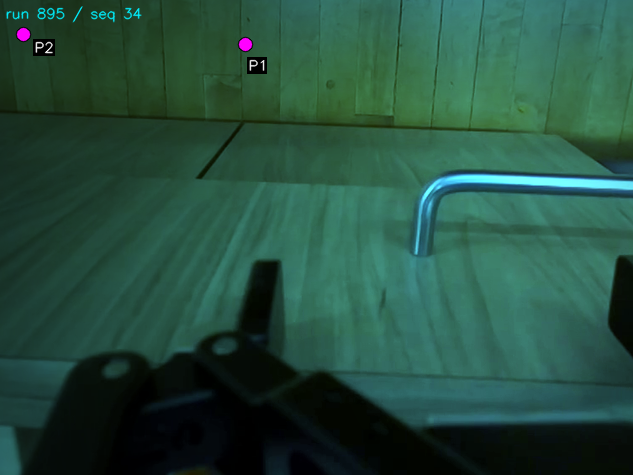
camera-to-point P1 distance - 88 cm
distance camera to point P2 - 90 cm
